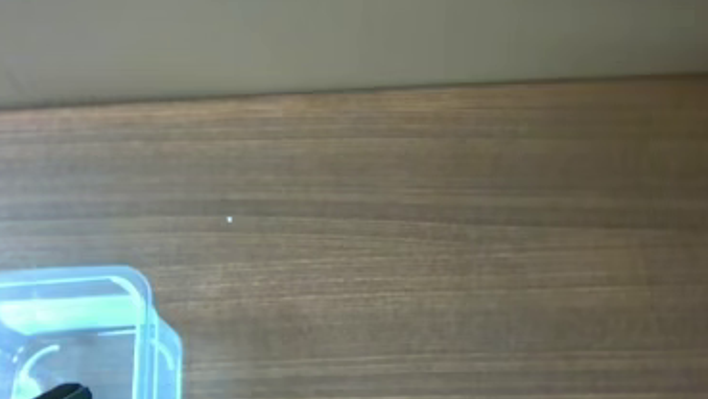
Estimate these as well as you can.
### From the camera, how far is the surface at (70, 261), in mm?
459 mm

### For this image, determine the depth of the surface at (175, 223). Use mm.
468 mm

### Estimate the real-world distance between the surface at (175, 223) and the surface at (286, 18). Use mm.
170 mm

### Could you estimate how far the surface at (628, 64) is from the camera, in mm?
493 mm

